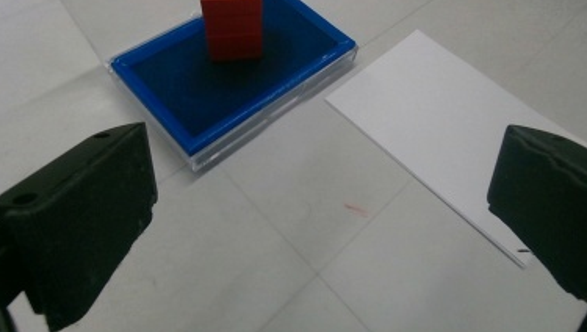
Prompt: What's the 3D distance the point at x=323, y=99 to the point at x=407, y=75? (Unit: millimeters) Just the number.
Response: 66

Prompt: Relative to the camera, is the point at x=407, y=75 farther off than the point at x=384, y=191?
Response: Yes.

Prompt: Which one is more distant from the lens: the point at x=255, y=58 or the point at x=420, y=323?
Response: point at x=255, y=58

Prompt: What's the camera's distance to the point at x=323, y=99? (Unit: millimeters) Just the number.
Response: 222

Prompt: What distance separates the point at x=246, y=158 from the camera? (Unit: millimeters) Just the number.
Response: 197

